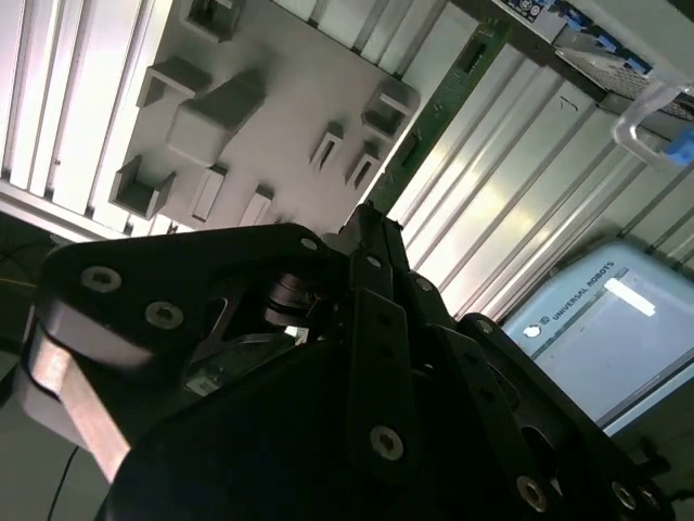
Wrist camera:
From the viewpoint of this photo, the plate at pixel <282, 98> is 362 mm away.
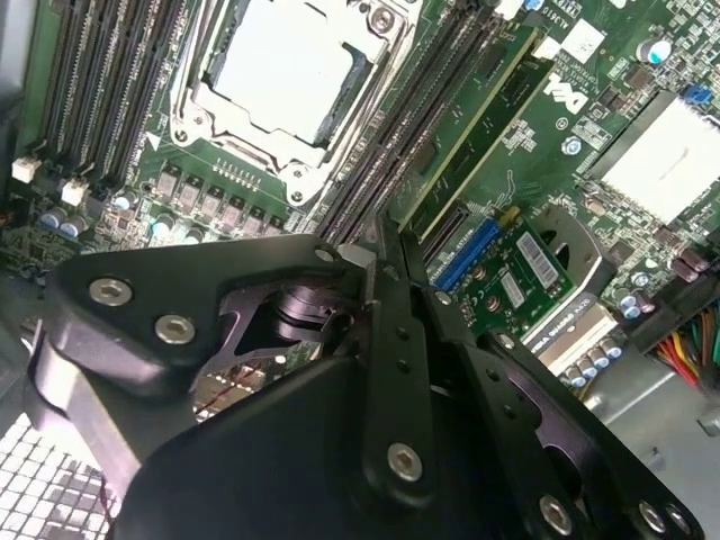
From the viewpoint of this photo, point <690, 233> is 218 mm away.
